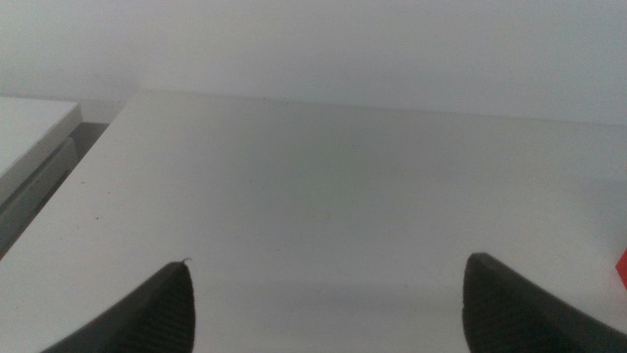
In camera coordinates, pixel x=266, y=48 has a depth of 584 millimetres.
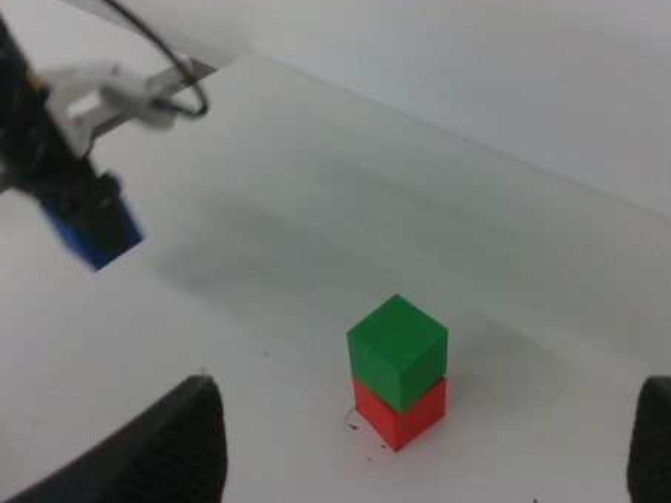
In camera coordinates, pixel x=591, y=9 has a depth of 592 millimetres.
